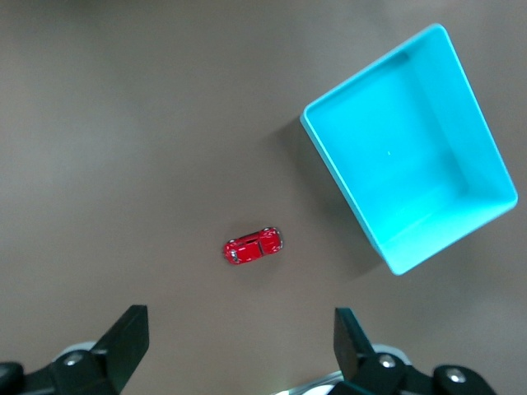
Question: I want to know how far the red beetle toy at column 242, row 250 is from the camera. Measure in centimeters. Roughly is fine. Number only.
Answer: 48

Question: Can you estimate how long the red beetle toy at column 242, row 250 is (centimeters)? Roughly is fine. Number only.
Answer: 9

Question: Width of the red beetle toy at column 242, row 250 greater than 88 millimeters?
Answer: No

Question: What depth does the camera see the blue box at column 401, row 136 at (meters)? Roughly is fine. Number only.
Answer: 0.53

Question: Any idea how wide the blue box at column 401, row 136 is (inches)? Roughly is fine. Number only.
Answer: 9

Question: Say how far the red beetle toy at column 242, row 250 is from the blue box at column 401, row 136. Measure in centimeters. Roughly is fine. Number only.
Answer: 32

